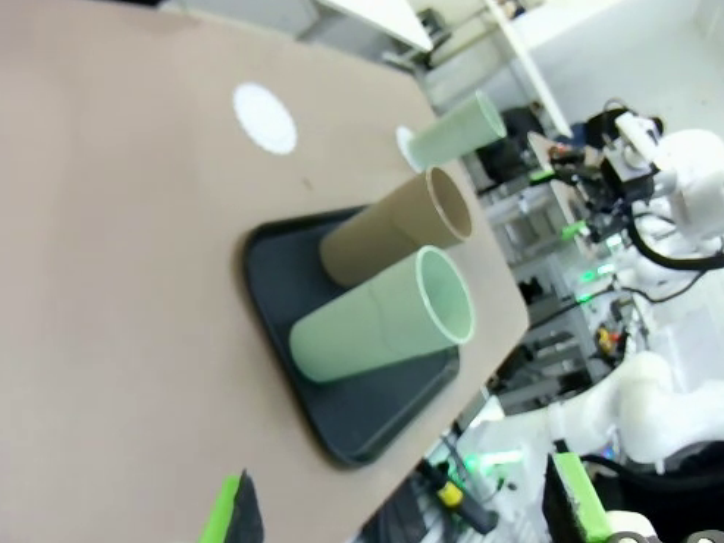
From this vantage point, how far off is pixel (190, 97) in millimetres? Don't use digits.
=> five hundred twenty-eight millimetres
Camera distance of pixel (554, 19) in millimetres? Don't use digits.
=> three thousand three hundred thirty-four millimetres
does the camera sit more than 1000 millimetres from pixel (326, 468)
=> no
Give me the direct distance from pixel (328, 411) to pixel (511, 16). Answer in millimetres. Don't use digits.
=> four thousand twenty-one millimetres
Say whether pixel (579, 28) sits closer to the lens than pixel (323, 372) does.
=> no
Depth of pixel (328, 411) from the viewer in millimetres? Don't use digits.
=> five hundred eleven millimetres
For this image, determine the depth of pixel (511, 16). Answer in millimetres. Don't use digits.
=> three thousand seven hundred eighteen millimetres
